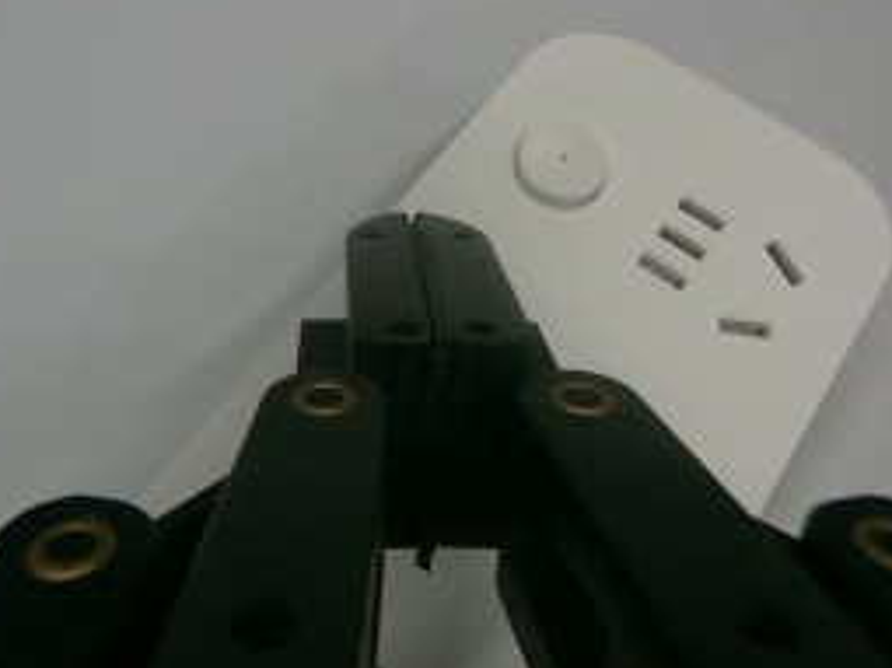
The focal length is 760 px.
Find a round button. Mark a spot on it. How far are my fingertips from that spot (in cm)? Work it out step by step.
Where the fingertips would meet: pixel (425, 362), depth ≈ 11.2 cm
Round button: pixel (561, 152), depth ≈ 12.0 cm
Ahead = object depth - fingertip depth = 12.0 - 11.2 = 0.8 cm
Right of the fingertips ≈ 2.2 cm
Down from the fingertips ≈ -3.3 cm
Total distance = √(ahead² + right² + down²) = √(0.8² + 2.2² + (-3.3)²) = 4.0 cm
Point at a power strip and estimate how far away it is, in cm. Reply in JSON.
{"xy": [687, 232], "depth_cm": 11.7}
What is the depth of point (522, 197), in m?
0.12
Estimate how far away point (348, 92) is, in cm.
16.5
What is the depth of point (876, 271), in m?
0.12
